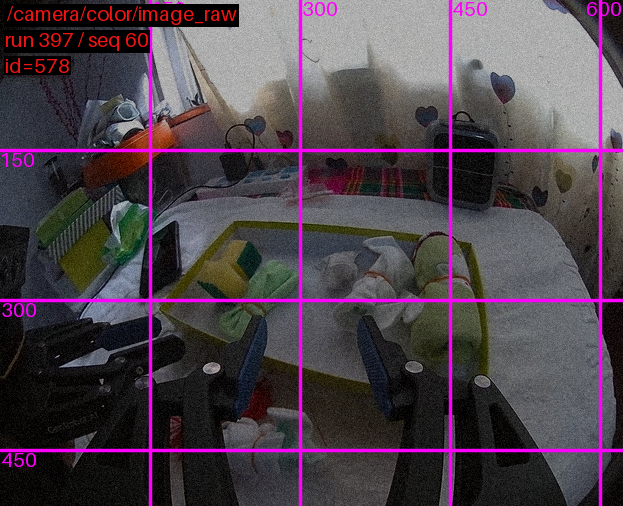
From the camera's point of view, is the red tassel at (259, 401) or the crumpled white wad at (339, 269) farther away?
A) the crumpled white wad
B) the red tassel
A
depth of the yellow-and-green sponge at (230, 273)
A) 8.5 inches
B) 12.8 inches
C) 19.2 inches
A
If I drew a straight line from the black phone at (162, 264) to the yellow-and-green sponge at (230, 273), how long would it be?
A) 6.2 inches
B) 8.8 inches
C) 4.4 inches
A
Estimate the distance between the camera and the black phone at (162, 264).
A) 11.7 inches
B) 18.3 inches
A
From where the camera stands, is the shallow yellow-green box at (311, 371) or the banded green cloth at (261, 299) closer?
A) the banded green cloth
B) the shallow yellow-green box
B
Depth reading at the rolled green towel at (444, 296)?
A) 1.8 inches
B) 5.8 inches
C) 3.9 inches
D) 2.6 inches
B
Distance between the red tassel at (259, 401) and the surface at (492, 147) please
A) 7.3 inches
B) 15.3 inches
B
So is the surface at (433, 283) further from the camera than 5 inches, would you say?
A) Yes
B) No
A
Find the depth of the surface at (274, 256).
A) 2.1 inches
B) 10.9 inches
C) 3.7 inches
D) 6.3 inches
B
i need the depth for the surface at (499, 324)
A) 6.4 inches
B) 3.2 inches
A
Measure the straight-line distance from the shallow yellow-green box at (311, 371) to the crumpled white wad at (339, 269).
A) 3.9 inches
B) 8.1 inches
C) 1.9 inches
A
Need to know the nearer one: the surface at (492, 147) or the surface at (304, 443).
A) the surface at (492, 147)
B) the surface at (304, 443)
B
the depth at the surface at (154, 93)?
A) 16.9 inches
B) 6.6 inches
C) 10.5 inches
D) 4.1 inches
A
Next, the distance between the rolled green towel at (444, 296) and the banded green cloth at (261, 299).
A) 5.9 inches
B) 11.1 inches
A
